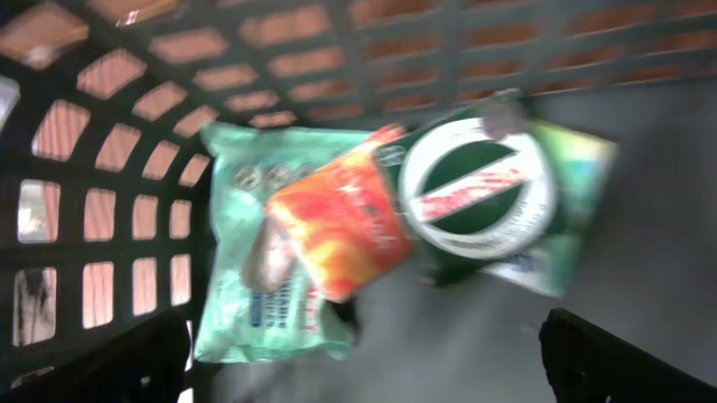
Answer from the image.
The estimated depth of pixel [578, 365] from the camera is 76mm.
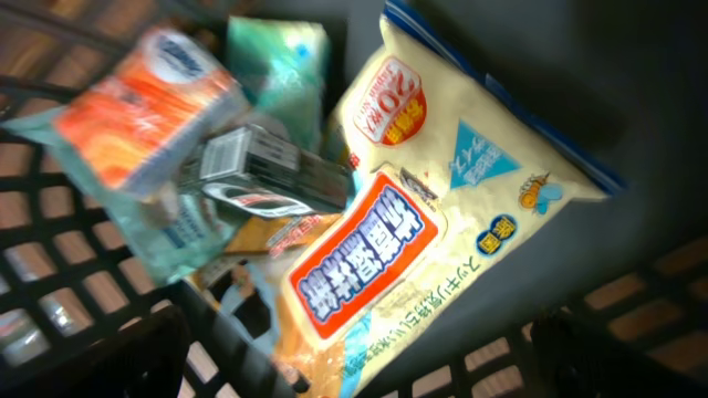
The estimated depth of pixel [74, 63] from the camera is 149mm.
